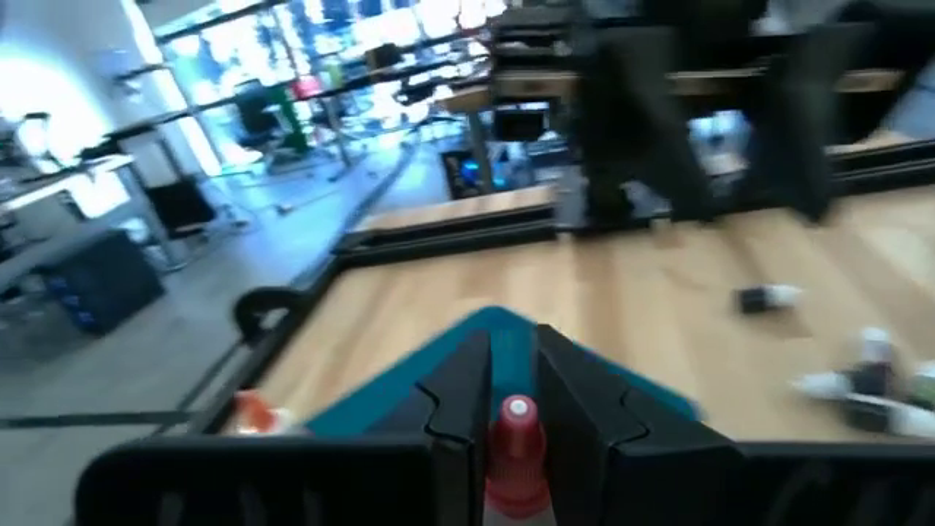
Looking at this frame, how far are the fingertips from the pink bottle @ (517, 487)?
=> 3.1 cm.
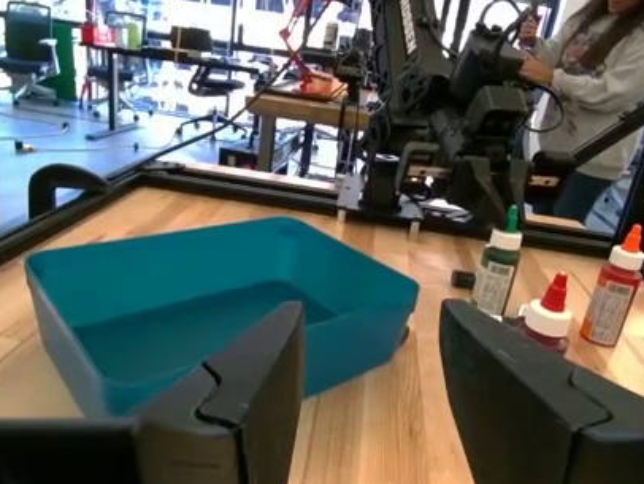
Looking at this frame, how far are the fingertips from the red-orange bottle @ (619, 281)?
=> 44.9 cm.
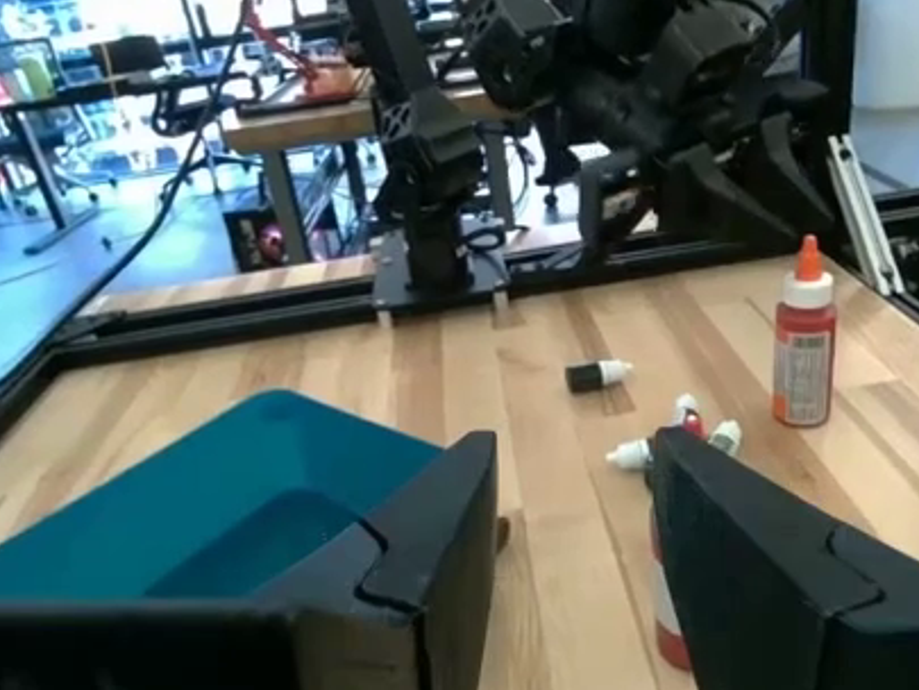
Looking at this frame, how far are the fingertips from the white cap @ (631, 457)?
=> 33.5 cm.
